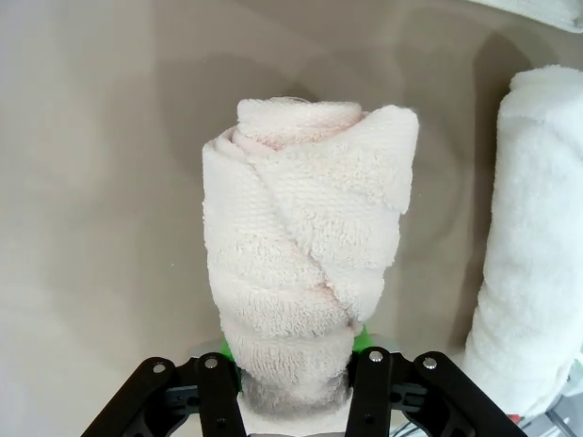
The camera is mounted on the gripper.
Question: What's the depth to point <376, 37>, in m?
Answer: It's roughly 0.144 meters from the lens.

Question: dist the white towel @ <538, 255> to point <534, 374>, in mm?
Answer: About 78 millimeters apart.

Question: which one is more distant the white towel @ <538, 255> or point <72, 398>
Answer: That would be point <72, 398>.

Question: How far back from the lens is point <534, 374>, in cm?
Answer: The depth is 15.0 centimeters.

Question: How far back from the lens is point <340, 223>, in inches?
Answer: 3.6 inches, roughly.

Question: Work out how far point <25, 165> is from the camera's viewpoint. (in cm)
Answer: I'd estimate 13.2 centimeters.

